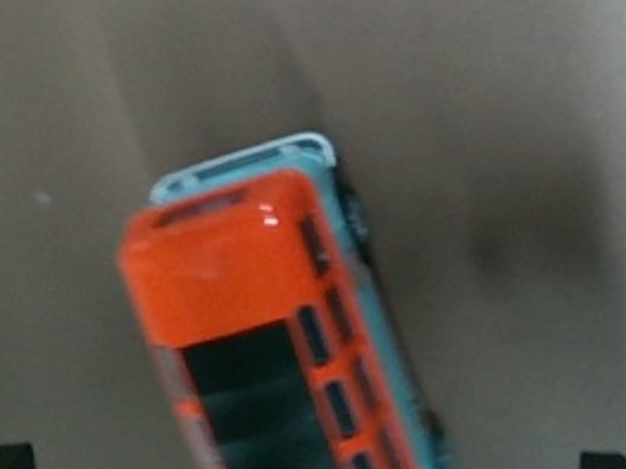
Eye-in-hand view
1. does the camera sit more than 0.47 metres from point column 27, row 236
No.
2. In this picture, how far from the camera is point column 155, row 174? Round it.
0.25 metres.
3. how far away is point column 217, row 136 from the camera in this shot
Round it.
0.24 metres.
